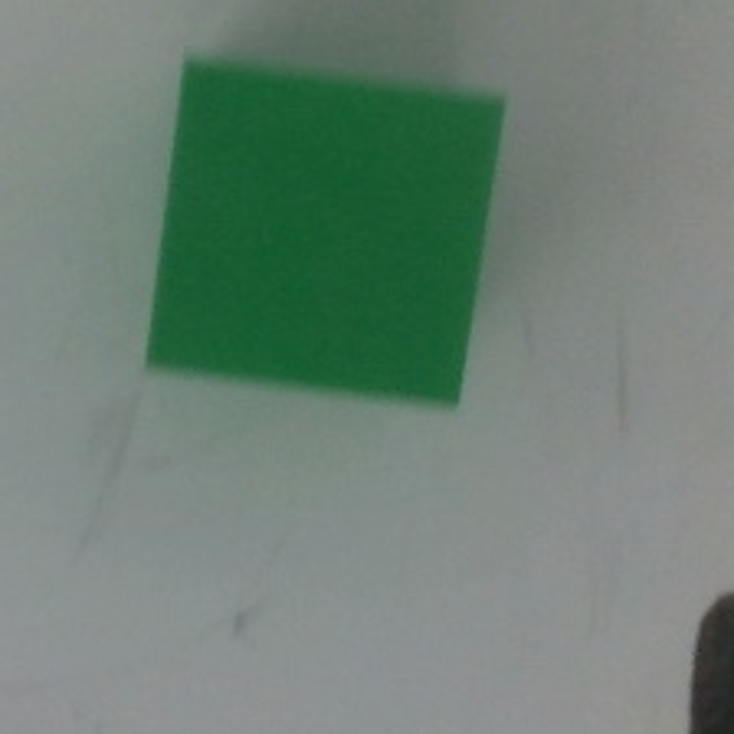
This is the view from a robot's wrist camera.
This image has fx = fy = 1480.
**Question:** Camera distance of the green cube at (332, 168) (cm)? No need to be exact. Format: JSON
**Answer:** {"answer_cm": 23}

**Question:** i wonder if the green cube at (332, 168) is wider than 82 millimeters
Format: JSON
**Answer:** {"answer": false}

